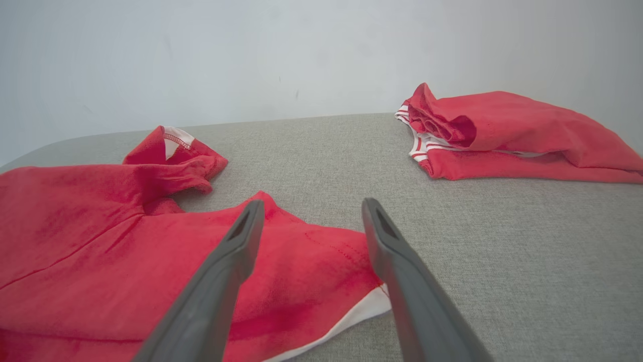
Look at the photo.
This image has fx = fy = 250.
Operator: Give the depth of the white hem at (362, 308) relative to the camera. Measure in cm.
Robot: 14.3 cm.
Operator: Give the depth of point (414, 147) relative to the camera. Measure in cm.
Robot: 28.2 cm.
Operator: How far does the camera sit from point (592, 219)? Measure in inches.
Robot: 7.4 in.
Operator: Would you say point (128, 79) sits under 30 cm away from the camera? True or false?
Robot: False.
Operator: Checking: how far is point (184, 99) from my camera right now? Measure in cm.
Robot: 59.5 cm.
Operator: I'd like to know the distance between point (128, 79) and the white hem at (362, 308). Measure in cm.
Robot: 73.9 cm.
